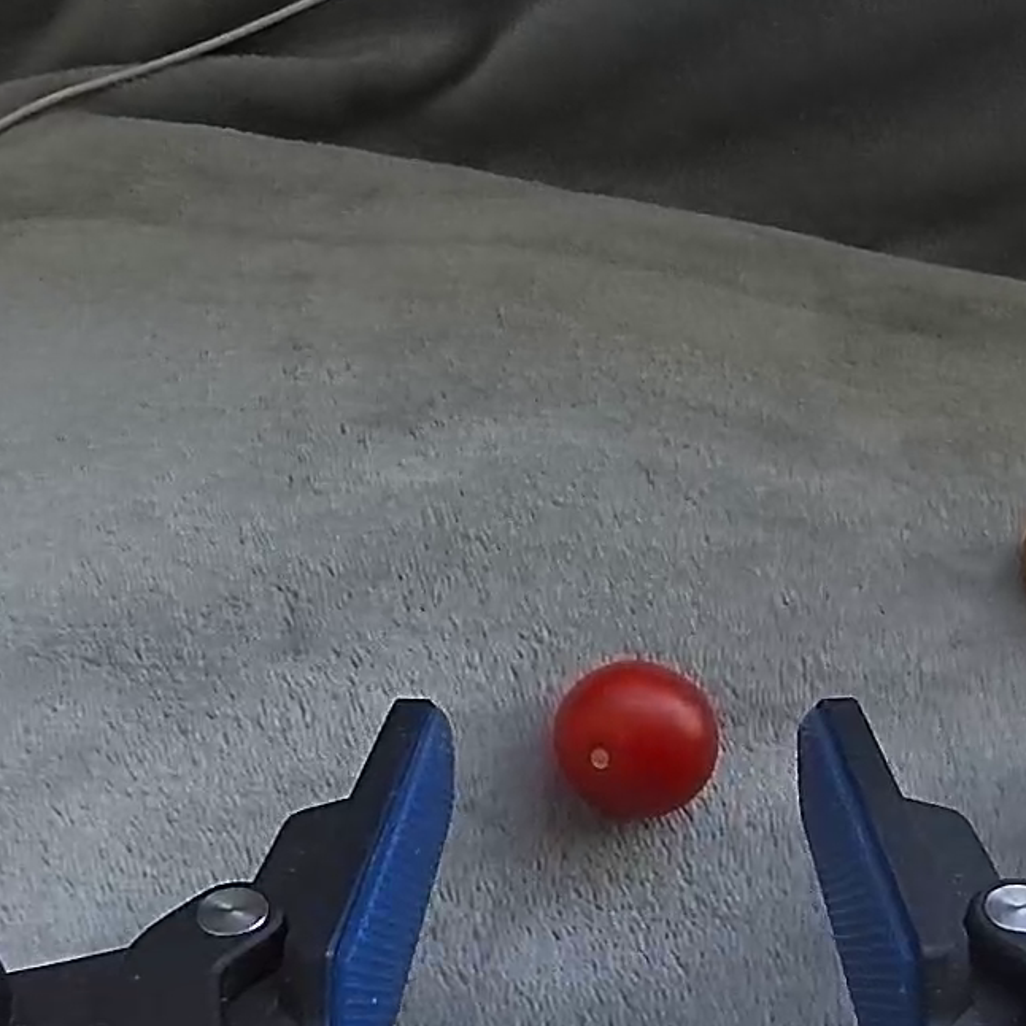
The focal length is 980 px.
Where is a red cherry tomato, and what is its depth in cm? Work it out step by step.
Pixel: (632, 732)
Opposite edges: (553, 739), (718, 739)
Apparent size = 718 − 553 = 165 px
Real size ≈ 2.5 cm
Distance from the camera = focal length × real size / apparent size = 980 × 2.5 / 165 = 14.8 cm
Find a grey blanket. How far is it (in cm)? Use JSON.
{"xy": [32, 524], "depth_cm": 15.1}
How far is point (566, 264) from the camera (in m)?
0.225
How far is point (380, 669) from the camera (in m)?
0.153
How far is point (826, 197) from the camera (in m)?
0.292
